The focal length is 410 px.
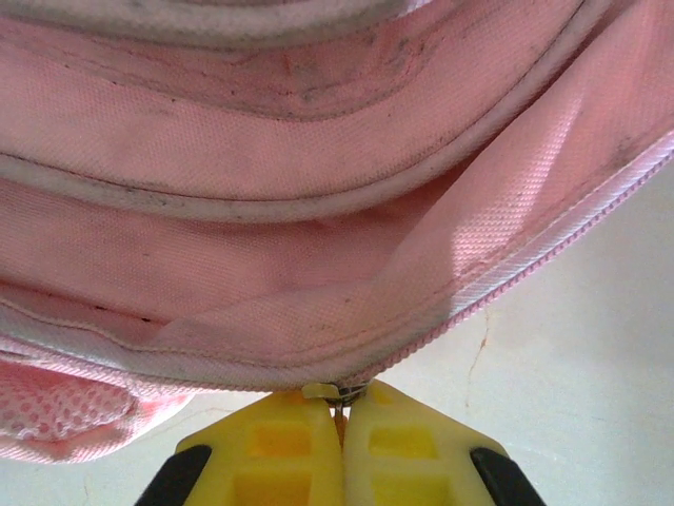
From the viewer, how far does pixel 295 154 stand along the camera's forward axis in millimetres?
90

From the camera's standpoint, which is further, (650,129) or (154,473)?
(154,473)

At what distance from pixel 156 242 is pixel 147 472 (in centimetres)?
11.3

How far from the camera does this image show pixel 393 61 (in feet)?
0.301

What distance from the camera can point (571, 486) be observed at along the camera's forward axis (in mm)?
146

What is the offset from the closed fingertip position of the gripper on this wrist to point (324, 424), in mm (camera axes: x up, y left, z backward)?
(4, 3, 23)

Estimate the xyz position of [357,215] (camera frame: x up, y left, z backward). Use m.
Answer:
(0.009, -0.006, -0.101)

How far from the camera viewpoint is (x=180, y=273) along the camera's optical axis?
0.312ft

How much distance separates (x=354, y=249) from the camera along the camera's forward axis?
9.8cm

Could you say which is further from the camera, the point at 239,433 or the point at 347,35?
the point at 347,35

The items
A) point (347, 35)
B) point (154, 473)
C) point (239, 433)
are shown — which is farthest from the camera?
point (154, 473)

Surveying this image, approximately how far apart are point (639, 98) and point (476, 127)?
3.2cm

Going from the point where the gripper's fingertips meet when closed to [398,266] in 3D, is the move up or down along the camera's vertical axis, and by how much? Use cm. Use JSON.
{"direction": "up", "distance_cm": 3.1}

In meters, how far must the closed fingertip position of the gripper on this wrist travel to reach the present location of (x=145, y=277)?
0.053

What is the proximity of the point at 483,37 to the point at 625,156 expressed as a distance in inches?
1.53

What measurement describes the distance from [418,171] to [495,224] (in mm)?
22

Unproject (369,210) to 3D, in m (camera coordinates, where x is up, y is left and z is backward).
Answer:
(0.010, -0.009, -0.101)

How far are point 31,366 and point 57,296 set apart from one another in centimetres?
1.6

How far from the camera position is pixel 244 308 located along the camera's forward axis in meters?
0.086

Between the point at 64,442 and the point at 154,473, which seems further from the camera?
the point at 154,473

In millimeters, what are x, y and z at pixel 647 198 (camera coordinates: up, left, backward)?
(18, -105, -137)

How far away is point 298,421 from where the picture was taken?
0.237 ft

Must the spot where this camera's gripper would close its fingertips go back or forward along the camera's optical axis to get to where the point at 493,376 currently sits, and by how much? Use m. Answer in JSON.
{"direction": "forward", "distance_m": 0.052}

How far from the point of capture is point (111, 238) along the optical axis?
9.6cm

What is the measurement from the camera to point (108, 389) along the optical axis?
9.1 centimetres

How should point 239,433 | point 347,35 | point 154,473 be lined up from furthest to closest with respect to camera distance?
1. point 154,473
2. point 347,35
3. point 239,433

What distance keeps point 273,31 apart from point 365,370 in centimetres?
7.3
